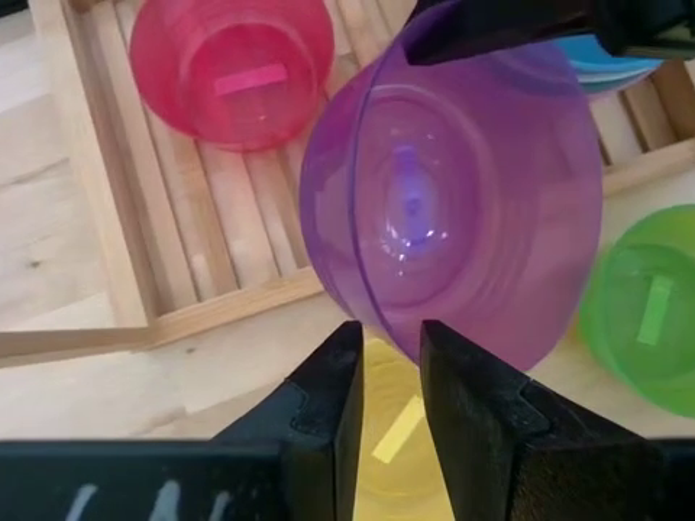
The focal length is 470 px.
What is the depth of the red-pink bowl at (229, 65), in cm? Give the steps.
True size ≈ 11.9 cm
Opposite edges: (133, 76), (329, 76)
Size in pixels = 329 - 133 = 196 px
Depth = focal length × true size / size in pixels = 470 × 11.9 / 196 = 28.5 cm
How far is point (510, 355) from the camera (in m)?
0.161
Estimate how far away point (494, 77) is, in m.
0.169
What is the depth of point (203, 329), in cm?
28.3
